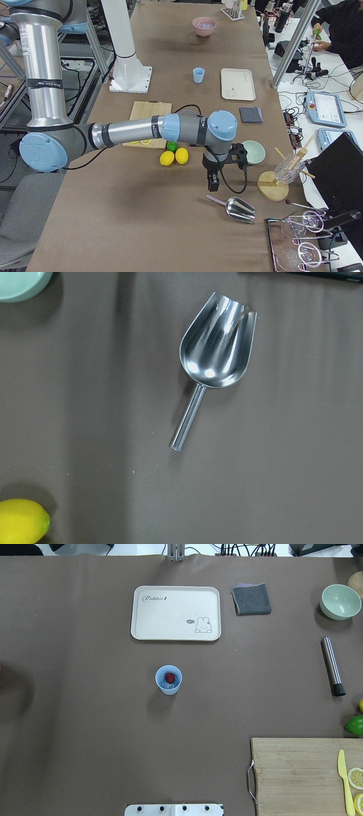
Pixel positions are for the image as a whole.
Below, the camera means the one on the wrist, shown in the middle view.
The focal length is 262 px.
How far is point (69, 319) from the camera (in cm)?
38.4
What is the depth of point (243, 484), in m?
0.404
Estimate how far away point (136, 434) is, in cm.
39.3
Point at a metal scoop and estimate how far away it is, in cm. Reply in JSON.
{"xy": [218, 350], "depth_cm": 37.1}
